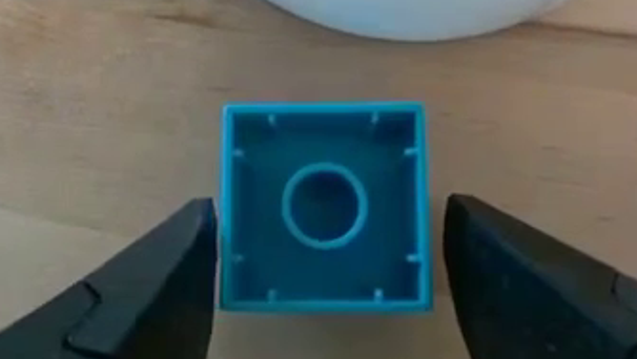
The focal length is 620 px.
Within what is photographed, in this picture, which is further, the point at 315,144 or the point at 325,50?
the point at 325,50

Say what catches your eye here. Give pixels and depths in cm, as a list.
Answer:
- small teal brick [327,205]: 9.8 cm

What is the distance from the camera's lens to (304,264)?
3.77 inches

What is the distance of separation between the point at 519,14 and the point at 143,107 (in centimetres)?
7.4

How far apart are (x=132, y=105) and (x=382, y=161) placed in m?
0.05

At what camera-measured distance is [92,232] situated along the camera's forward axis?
4.72 inches

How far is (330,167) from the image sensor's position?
95mm

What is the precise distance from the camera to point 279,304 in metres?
0.09

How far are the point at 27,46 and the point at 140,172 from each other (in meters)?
0.04

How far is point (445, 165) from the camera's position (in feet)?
0.40

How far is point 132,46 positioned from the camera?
124 millimetres

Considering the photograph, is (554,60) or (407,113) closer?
(407,113)

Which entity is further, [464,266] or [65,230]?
[65,230]

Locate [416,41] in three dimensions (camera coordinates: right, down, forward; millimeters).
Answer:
(19, -27, 121)

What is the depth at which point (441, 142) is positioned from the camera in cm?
12.2

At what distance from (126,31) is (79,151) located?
0.086 feet

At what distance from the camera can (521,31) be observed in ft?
0.41

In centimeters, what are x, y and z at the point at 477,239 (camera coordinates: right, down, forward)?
(2.3, 0.9, 9.3)
